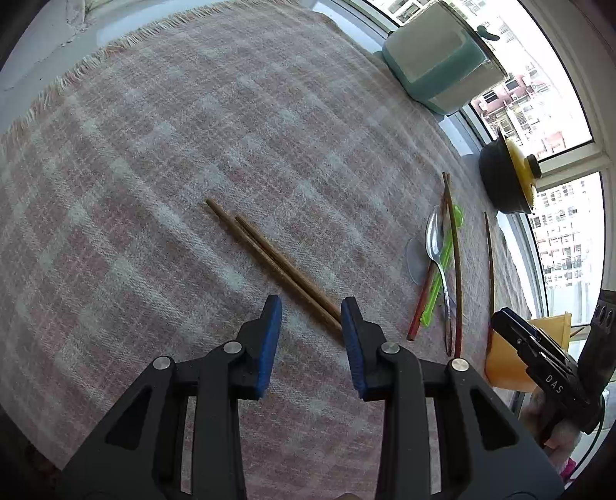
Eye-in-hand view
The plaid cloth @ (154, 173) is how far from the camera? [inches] 4.6 inches.
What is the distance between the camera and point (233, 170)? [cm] 14.0 centimetres.
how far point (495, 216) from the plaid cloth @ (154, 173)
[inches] 19.4 inches.
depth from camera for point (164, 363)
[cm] 6.6 centimetres.
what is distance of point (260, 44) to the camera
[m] 0.170 metres.
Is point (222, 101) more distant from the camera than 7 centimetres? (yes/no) Yes.
